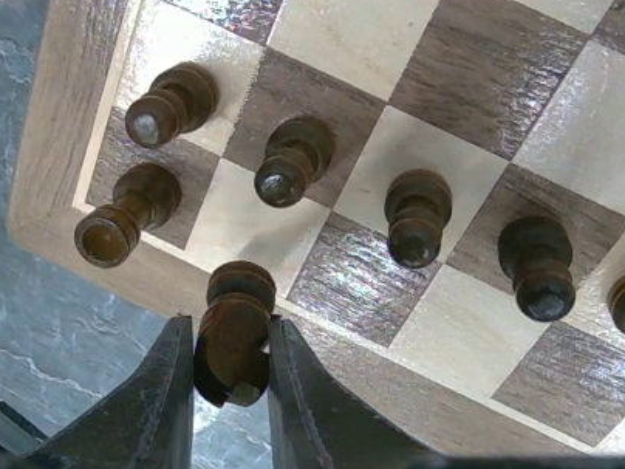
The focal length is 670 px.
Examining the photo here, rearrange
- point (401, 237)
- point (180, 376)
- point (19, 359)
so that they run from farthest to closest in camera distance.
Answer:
point (19, 359), point (401, 237), point (180, 376)

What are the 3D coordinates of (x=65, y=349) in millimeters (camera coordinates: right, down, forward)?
(-91, 42, 235)

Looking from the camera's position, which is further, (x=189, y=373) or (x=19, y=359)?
(x=19, y=359)

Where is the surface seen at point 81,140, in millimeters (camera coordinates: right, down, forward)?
(-61, -25, 170)

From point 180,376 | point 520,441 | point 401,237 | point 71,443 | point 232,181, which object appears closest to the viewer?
point 71,443

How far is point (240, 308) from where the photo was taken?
0.493 feet

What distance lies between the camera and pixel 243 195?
0.17m

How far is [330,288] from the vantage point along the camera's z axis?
177 millimetres

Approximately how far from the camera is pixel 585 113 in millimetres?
149

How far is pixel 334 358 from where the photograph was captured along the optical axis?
187 mm

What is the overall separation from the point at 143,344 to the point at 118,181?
0.270 ft

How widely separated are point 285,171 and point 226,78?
0.111 ft

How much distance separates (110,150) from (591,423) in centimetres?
14.5

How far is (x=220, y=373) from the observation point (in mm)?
139

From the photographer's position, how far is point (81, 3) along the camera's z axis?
155 millimetres

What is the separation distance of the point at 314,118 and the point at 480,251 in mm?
51

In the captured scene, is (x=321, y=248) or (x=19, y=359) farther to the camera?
(x=19, y=359)

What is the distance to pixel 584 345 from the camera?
17.3cm

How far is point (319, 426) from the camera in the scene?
86 mm

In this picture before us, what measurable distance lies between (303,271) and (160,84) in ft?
0.20

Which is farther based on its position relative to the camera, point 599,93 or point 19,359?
point 19,359

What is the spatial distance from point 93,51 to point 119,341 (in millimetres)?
109

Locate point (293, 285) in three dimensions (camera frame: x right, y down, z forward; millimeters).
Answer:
(-6, 14, 179)
